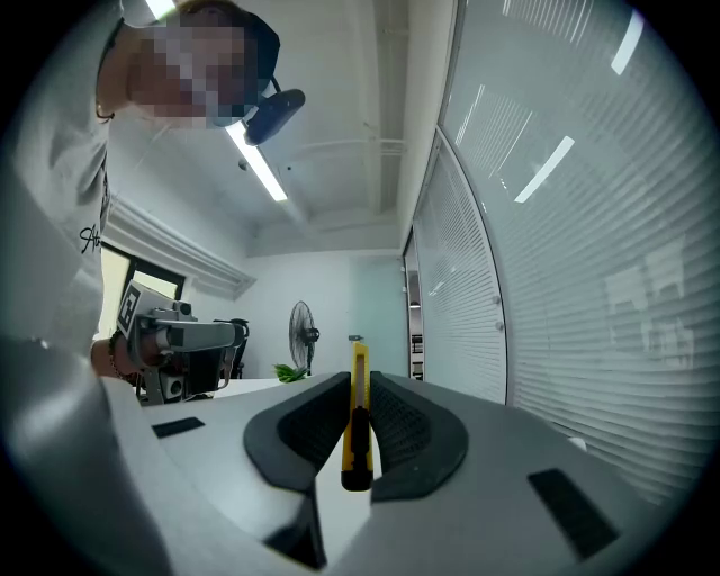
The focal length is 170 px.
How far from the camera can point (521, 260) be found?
423mm

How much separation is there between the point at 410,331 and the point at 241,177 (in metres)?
3.461

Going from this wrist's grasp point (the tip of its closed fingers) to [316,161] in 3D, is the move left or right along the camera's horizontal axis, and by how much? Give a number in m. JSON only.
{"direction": "left", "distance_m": 0.673}

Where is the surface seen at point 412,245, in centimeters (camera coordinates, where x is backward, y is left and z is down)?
(-226.6, -66.7, -60.1)

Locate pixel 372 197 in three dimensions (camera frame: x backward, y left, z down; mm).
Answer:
(-2617, -145, -1525)

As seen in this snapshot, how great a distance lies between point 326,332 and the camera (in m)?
2.444

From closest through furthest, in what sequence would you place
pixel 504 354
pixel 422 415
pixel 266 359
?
pixel 422 415 < pixel 504 354 < pixel 266 359

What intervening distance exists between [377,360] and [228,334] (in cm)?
238.8

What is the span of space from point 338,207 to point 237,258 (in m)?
2.120

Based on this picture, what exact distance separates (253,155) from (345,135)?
116.3 cm

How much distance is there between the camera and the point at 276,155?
1844 millimetres

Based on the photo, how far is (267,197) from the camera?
8.129 feet

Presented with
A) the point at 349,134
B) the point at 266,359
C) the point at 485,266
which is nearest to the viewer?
the point at 485,266

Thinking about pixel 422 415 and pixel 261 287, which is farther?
pixel 261 287

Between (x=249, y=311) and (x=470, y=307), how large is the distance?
3.177 metres

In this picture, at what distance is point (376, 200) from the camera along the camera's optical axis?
8.812ft

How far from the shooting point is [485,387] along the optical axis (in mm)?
568

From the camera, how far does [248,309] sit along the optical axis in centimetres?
264.8

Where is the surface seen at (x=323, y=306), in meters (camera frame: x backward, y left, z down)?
(-2.547, 0.623, 0.267)

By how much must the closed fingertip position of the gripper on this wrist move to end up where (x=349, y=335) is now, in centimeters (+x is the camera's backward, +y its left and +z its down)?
(-230.2, 20.9, 62.5)

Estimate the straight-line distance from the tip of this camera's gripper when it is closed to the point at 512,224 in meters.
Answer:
0.666

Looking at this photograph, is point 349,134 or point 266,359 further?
point 266,359

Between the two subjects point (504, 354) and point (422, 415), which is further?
point (504, 354)

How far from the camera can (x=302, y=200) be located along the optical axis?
2713mm

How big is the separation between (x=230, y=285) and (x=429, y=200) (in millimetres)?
3390

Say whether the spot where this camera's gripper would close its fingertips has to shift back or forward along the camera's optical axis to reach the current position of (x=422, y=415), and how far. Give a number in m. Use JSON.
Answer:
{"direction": "back", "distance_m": 0.044}

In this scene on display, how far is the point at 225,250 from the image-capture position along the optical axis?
2.443 metres
